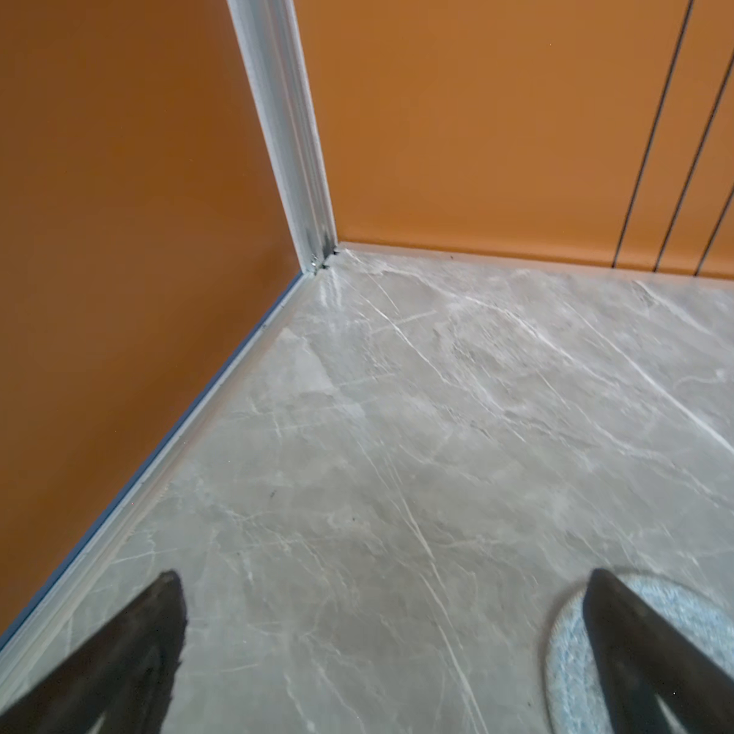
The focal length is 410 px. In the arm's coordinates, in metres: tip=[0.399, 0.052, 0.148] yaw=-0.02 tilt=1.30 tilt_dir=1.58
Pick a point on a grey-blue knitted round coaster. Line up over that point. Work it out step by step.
Grey-blue knitted round coaster: pixel (577, 707)
Going straight down, the gripper lands at: (408, 719)
Gap right in the image ~ 0.075 m
Gap up in the image ~ 0.001 m
Image right, in the arm's axes = (cos(yaw), sin(yaw)) = (cos(-0.02), sin(-0.02)) = (1.000, -0.020)
Image up, in the arm's axes = (-sin(yaw), cos(yaw)) = (0.020, 1.000)
Move = gap right * image right + gap up * image up = 0.075 * (1.000, -0.020) + 0.001 * (0.020, 1.000) = (0.075, -0.001) m
New position = tip + move = (0.399, 0.052) + (0.075, -0.001) = (0.474, 0.051) m
Length of the move = sqrt(0.075**2 + (-0.001)**2) = 0.075 m
Already lined up (within 0.02 m)? 0.075 >= 0.02, so no
